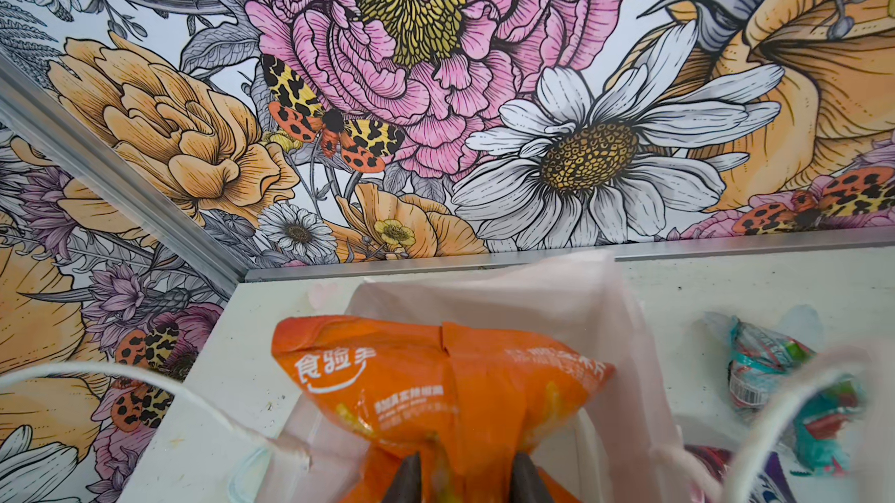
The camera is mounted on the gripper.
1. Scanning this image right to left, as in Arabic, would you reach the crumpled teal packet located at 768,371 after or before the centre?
before
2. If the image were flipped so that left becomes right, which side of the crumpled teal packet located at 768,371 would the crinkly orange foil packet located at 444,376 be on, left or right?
right
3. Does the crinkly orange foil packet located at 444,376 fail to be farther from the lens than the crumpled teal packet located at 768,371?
yes
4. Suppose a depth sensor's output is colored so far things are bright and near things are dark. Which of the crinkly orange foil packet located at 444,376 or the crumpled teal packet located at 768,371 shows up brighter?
the crumpled teal packet
